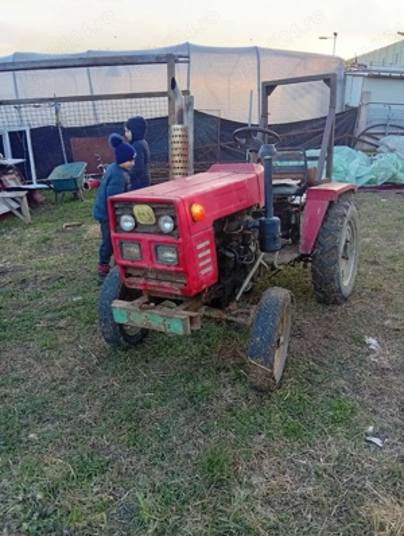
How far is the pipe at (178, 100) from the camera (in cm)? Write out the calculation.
Opposite edges: (174, 77), (181, 124)
Actual size: about 29.4 cm
Size in the image = sqrt((181 - 174)^2 + (124 - 77)^2) = 48 px
Focal length: about 420 px
Depth = focal length * actual size / size in the image = 420 * 29.4 / 48 = 257.2 cm
